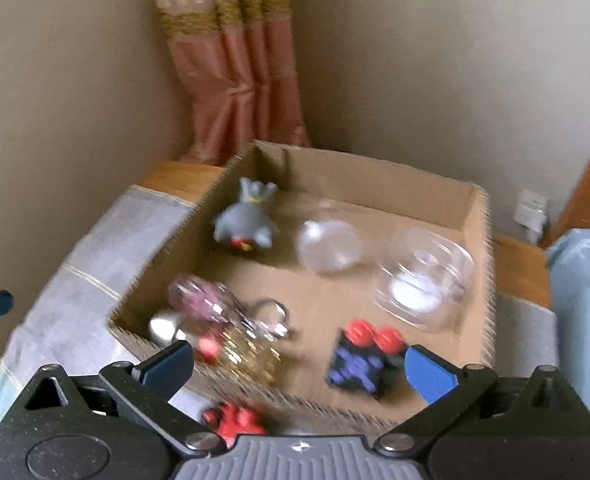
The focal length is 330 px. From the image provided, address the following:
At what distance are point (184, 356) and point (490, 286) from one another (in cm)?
20.8

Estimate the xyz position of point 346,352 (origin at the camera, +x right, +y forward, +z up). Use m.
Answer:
(0.036, 0.219, -0.078)

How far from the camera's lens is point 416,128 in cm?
78.6

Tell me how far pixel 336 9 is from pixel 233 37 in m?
0.33

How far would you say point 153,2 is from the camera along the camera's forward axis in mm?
483

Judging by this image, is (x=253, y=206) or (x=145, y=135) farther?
(x=145, y=135)

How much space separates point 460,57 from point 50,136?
836 mm

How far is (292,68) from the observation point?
641 millimetres

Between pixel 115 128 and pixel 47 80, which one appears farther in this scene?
pixel 115 128

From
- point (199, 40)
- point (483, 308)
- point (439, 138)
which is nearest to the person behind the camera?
point (483, 308)

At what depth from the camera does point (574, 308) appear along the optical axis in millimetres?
409

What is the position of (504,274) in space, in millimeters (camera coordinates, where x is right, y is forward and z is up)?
(228, 306, -33)

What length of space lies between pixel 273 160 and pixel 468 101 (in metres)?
0.58

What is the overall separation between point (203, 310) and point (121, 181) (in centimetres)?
50.1

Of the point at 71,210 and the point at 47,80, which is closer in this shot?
the point at 47,80

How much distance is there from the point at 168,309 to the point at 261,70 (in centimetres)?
52.6

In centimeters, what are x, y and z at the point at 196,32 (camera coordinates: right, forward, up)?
(-17.6, 48.8, 37.4)

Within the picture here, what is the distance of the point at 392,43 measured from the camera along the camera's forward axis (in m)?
0.66

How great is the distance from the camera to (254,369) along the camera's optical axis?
213 mm

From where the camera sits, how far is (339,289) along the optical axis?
287 mm

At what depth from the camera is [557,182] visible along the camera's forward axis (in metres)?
0.65

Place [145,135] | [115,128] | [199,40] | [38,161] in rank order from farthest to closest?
[145,135] → [115,128] → [199,40] → [38,161]

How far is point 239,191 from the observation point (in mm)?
349
